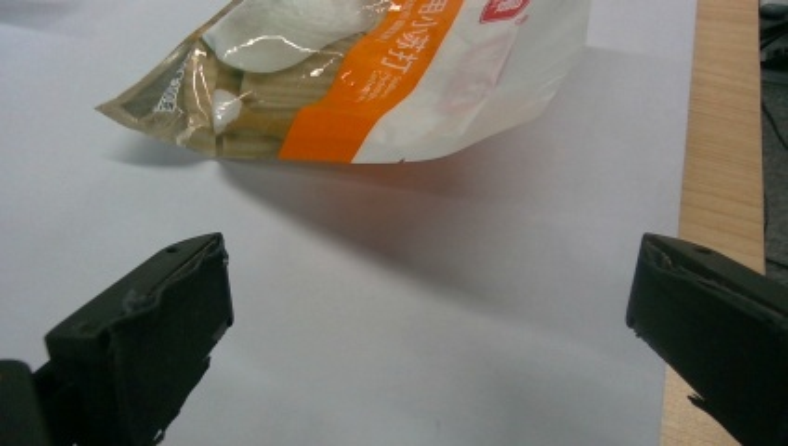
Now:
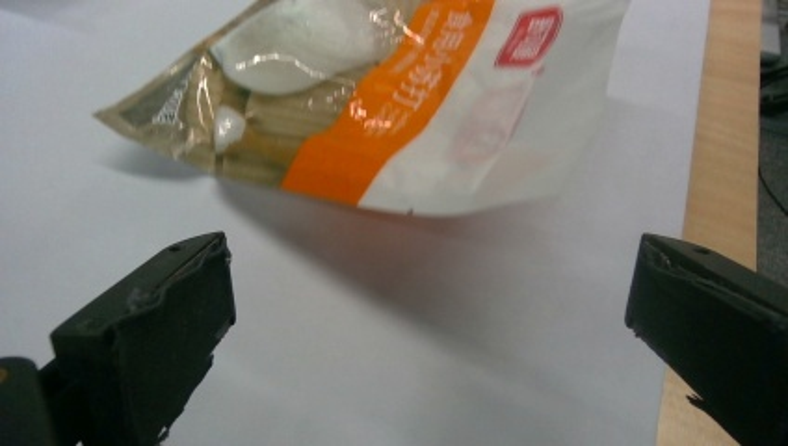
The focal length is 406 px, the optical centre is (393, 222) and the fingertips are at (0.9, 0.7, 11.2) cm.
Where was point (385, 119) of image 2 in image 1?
[376, 84]
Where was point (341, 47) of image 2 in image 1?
[328, 22]
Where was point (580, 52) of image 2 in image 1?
out of view
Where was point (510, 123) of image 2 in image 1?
[495, 71]
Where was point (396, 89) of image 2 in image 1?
[385, 55]
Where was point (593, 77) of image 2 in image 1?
[578, 15]
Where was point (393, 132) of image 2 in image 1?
[383, 95]
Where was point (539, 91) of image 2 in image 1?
[523, 38]
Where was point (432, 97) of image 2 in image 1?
[420, 59]
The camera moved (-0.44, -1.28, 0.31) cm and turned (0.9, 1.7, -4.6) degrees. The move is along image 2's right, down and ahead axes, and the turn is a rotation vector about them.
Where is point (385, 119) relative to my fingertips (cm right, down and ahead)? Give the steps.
Match in image 1: (376, 84)
Lens distortion: small
Corrected for the turn = (376, 84) rotated by (-0.9, -1.7, 4.6) degrees = (375, 90)
Disparity in y = 90 - 119 = -29 px
Pixels from centre = 90 - 222 = -132 px
Depth = (focal length * move down - pixels from centre * move ahead) / disparity = (406 * (-1.28) - (-132) * 0.31) / (-29) = (-519.68 - (-40.92)) / (-29) = -478.76 / (-29) = 16.5 cm
Right of the camera = (x - centre x) * depth / focal length = (385 - 393) * 16.5 / 406 = -0.3 cm
Down from the camera = (y - centre y) * depth / focal length = (119 - 222) * 16.5 / 406 = -4.2 cm
Offset = (right, down, depth) - fingertips = (-0.3, -4.2, 16.5) - (0.9, 0.7, 11.2) = (-1.2, -4.9, 5.3) cm
Would closing now pinch that exact spot? no
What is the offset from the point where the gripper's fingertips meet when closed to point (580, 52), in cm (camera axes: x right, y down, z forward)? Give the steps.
Match in image 1: out of view, so can't triangulate
Estimated depth: about 14.0 cm
Right of the camera = (x - centre x) * depth / focal length = (580 - 393) * 14.0 / 406 = 6.4 cm
Down from the camera = (y - centre y) * depth / focal length = (52 - 222) * 14.0 / 406 = -5.9 cm
Offset = (right, down, depth) - fingertips = (6.4, -5.9, 14.0) - (0.9, 0.7, 11.2) = (5.5, -6.6, 2.8) cm
Would closing now pinch that exact spot? no
